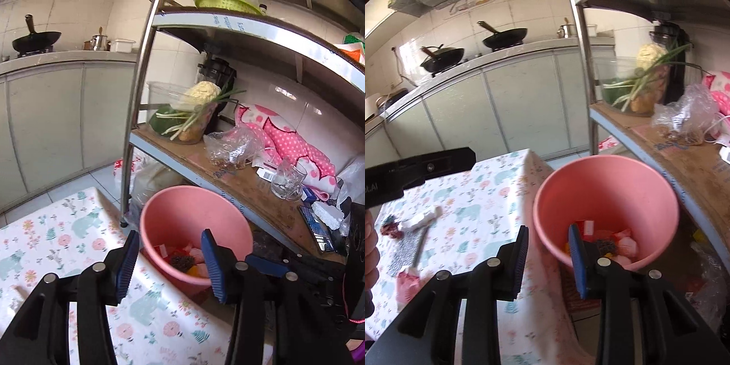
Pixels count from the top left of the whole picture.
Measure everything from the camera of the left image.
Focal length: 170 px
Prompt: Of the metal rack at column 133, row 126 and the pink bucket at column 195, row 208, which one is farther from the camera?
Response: That's the metal rack.

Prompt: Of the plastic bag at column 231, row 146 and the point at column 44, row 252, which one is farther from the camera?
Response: That's the plastic bag at column 231, row 146.

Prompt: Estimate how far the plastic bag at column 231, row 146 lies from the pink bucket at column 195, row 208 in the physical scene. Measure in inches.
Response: It's about 6.9 inches.

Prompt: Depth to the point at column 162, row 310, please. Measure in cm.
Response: About 18.4 centimeters from the camera.

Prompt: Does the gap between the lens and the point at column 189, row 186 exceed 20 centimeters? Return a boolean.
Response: true

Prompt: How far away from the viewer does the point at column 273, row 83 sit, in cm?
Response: Roughly 53.6 centimeters from the viewpoint.

